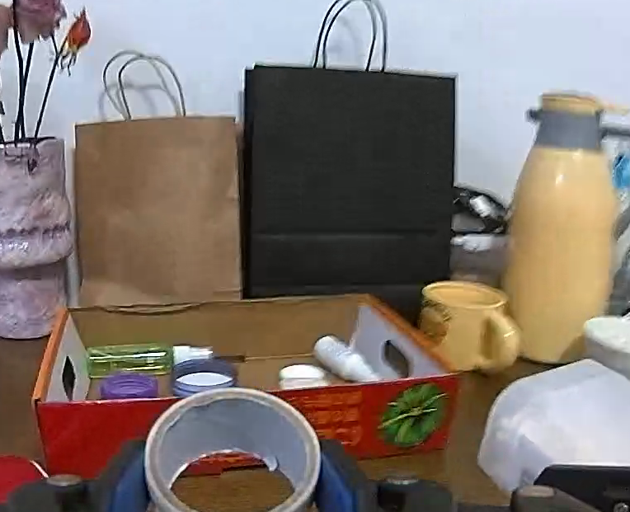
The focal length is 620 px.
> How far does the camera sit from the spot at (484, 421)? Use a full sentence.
The depth of the spot at (484, 421) is 21.5 inches.
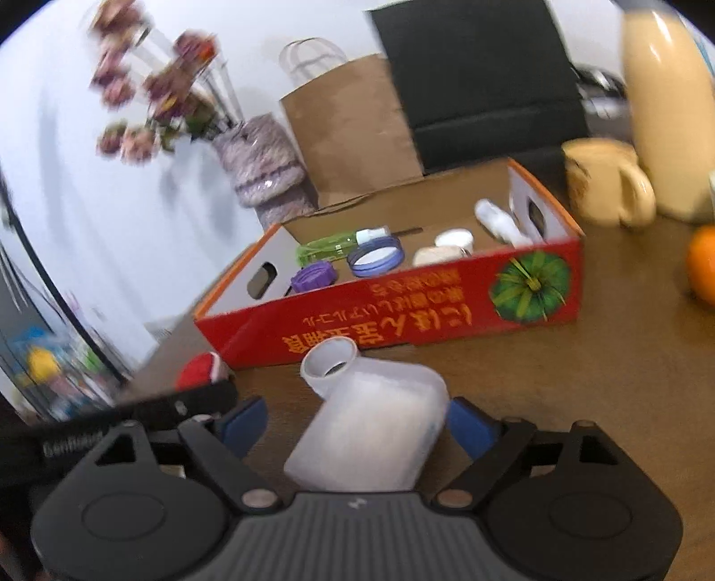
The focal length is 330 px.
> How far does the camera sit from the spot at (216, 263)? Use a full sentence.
The depth of the spot at (216, 263) is 32.8 inches.
